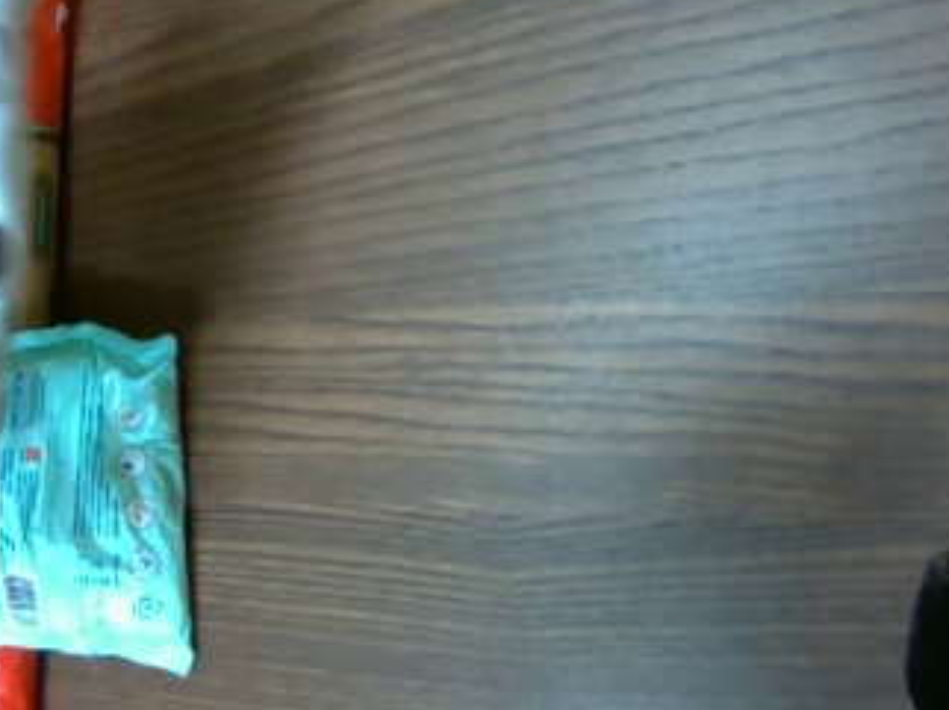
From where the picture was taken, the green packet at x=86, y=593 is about 36 cm away.
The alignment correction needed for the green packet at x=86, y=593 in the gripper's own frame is 13 cm left and 19 cm down.
